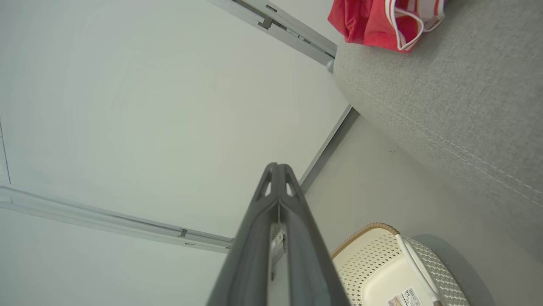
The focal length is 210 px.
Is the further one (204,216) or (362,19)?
(204,216)

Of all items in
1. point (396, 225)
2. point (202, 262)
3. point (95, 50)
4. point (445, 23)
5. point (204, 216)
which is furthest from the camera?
point (204, 216)

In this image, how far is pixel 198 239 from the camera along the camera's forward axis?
1001mm

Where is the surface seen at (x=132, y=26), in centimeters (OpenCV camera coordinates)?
(-42.3, -38.6, 61.9)

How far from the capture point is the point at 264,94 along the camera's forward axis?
76.2cm

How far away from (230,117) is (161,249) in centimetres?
62.9

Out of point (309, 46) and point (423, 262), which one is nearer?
point (423, 262)

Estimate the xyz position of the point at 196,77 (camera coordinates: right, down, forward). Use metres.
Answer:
(-0.256, -0.259, 0.710)

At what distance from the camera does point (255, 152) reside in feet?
2.884

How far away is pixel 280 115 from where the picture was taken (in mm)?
806

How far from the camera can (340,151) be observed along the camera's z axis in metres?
0.886

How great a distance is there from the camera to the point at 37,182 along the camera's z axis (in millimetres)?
835

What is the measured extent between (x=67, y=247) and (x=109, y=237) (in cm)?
14.0

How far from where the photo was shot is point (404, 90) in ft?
0.796

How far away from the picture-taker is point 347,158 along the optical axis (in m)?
0.836

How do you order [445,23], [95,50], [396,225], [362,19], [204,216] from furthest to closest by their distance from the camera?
[204,216] → [95,50] → [396,225] → [362,19] → [445,23]

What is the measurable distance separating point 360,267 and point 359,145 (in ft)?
1.408

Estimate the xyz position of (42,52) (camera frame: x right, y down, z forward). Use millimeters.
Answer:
(-727, -318, 616)

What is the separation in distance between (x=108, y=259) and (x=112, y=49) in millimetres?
753

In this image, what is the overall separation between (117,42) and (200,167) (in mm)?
516

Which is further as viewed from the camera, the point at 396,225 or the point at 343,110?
the point at 343,110

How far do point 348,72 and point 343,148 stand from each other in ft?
1.762

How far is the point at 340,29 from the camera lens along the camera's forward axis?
0.280 metres
